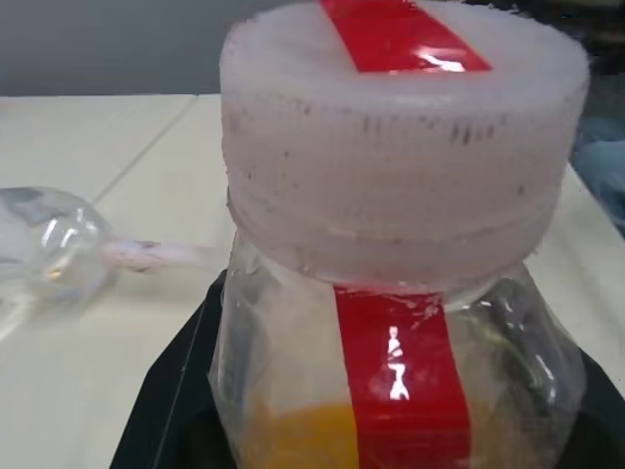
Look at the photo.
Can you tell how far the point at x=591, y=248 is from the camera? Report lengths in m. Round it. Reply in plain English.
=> 0.30 meters or so.
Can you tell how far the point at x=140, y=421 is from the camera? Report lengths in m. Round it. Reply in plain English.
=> 0.06 meters or so.
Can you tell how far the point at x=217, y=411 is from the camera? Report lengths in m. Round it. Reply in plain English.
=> 0.06 meters or so.
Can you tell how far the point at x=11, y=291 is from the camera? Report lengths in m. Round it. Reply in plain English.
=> 0.27 meters or so.
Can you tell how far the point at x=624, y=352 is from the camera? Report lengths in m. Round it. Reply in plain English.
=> 0.23 meters or so.
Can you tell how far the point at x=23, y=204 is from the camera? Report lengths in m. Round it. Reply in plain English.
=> 0.27 meters or so.
